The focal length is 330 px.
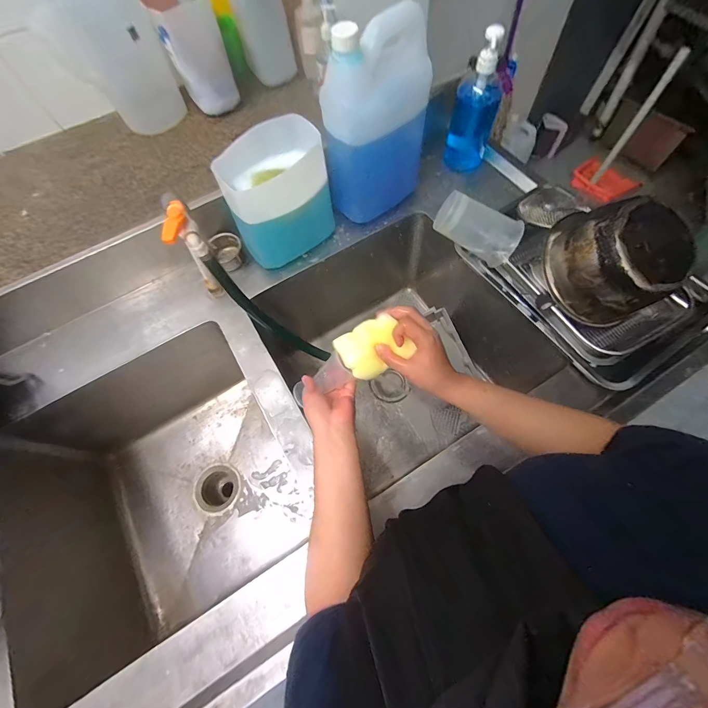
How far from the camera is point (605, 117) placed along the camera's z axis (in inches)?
75.60

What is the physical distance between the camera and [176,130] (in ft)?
2.943

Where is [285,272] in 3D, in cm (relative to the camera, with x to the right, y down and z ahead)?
(-14.9, -17.9, 72.4)

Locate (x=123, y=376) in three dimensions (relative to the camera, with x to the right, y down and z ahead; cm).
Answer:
(-55.8, 5.5, 80.4)

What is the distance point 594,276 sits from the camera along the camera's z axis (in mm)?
492

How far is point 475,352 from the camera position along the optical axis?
2.909ft

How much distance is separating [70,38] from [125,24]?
11.9cm

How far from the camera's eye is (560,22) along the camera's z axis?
160.8 centimetres

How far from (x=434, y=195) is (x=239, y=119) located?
22.65 inches

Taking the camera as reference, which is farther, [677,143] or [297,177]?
[677,143]

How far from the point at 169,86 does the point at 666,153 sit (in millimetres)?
2456

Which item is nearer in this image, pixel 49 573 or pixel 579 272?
pixel 579 272

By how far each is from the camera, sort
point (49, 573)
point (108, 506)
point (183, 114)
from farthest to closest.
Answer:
point (183, 114) → point (108, 506) → point (49, 573)

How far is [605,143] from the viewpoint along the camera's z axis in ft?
6.616

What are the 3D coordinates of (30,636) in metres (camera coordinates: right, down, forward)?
(-0.575, 0.502, 0.589)

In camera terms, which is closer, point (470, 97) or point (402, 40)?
point (402, 40)

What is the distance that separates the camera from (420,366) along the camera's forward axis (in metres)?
0.422

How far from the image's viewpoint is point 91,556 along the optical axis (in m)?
0.722

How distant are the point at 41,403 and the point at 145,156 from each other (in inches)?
25.49

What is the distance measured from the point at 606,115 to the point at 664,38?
1.764 ft

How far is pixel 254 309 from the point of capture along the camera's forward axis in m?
0.598

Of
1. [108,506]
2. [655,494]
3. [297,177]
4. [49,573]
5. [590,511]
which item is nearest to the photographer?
[655,494]

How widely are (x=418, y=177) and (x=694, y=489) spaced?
2.272ft
